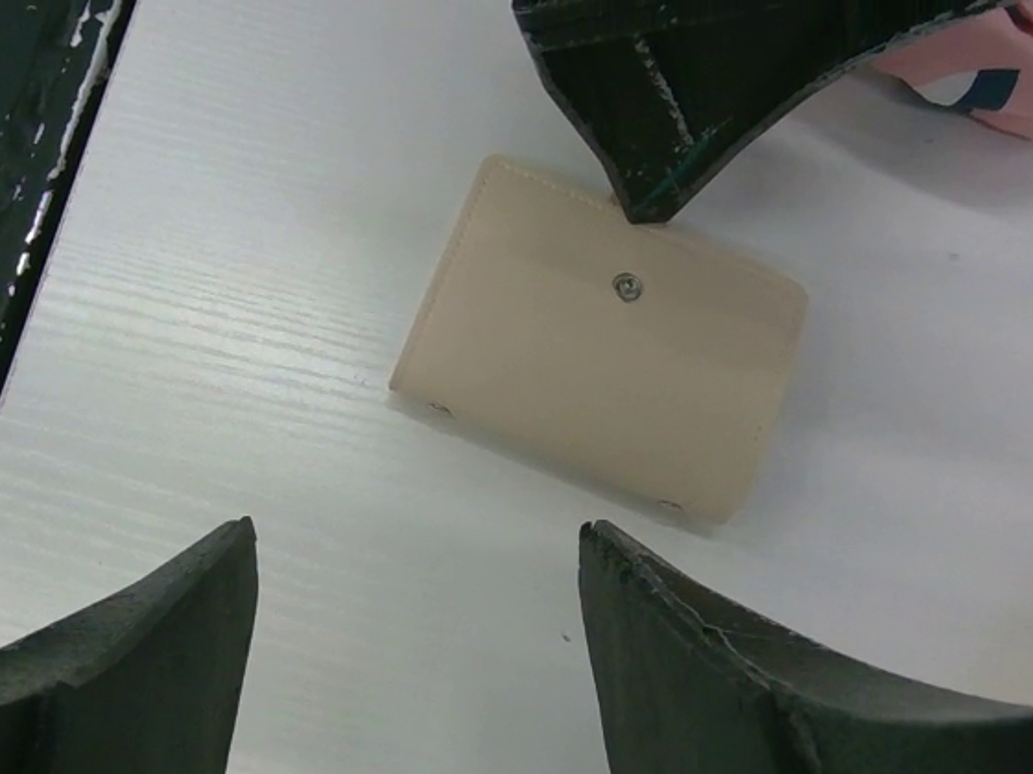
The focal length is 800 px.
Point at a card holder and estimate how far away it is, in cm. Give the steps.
Pixel: (604, 340)
Edges: (437, 273), (778, 413)
Size in pixels = sqrt((778 - 437)^2 + (413 - 273)^2) = 369 px
Physical size ≈ 10.5 cm
Distance from the camera = focal length * physical size / size in pixels = 800 * 10.5 / 369 = 22.8 cm
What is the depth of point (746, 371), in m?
0.227
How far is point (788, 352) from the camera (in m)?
0.230
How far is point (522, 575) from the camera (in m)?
0.231
